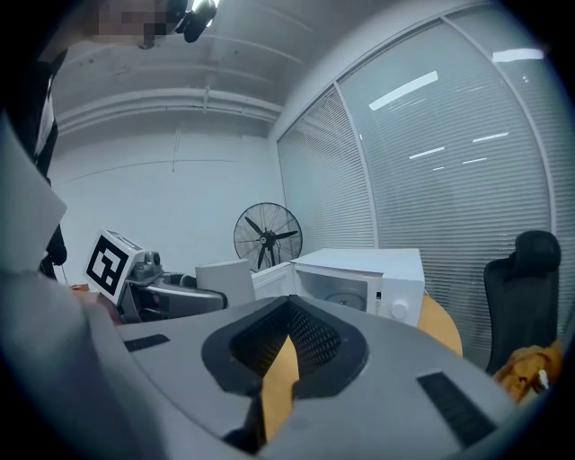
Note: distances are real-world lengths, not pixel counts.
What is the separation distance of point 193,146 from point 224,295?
2.03 meters

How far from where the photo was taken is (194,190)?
1382 mm

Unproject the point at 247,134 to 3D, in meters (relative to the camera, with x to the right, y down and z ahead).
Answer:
(-0.622, -1.430, 1.768)

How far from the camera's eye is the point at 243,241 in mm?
1443

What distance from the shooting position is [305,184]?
1.39 m

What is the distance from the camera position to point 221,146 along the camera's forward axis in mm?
1568

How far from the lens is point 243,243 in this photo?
1.44 m

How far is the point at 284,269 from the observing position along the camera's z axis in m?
0.49

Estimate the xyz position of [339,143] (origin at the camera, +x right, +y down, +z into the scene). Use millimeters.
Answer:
(416, -704, 974)

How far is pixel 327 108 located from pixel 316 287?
4.793 ft

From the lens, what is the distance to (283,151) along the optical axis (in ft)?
5.40

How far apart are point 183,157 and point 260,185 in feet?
3.48

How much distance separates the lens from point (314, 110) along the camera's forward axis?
3.619 ft

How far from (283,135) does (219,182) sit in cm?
103.5

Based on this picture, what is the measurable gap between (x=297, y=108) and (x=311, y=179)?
0.92 m

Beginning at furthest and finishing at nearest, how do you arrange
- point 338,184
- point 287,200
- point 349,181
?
point 287,200 > point 338,184 > point 349,181

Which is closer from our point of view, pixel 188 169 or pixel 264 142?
pixel 188 169

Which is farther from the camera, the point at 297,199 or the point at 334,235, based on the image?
the point at 297,199

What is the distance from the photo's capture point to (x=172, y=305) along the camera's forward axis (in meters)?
0.11

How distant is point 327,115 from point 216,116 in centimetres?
165.2

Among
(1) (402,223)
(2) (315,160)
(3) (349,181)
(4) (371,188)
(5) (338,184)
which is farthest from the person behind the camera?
(2) (315,160)

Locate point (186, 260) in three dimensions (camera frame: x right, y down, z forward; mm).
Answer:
(-1136, 350, 1282)

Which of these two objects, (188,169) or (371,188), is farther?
(188,169)
